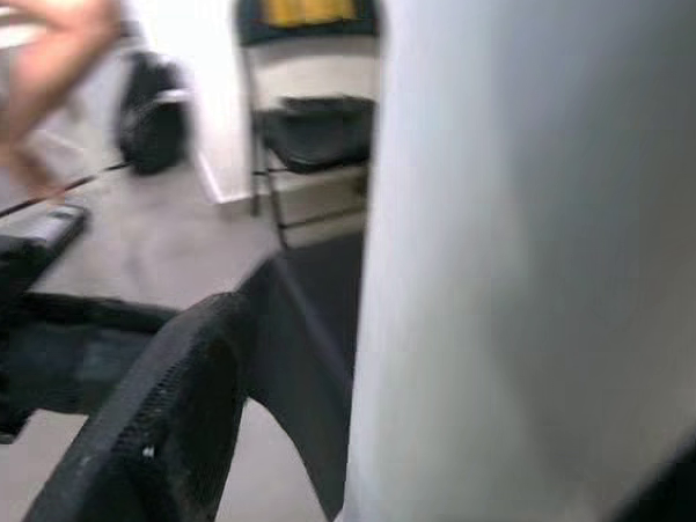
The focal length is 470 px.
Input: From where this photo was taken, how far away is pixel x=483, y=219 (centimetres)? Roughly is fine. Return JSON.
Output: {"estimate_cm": 7}
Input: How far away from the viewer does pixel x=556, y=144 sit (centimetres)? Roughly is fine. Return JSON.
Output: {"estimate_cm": 6}
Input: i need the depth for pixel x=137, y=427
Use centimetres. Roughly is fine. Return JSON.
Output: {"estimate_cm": 6}
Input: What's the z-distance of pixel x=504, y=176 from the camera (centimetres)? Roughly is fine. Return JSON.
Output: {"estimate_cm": 7}
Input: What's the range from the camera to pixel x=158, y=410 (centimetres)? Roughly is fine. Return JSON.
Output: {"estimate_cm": 6}
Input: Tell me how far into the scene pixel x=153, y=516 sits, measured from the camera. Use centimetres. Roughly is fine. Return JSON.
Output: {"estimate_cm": 6}
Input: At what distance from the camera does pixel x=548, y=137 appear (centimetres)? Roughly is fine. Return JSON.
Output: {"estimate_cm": 6}
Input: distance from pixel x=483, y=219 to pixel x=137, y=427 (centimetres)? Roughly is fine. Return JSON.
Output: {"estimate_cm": 6}
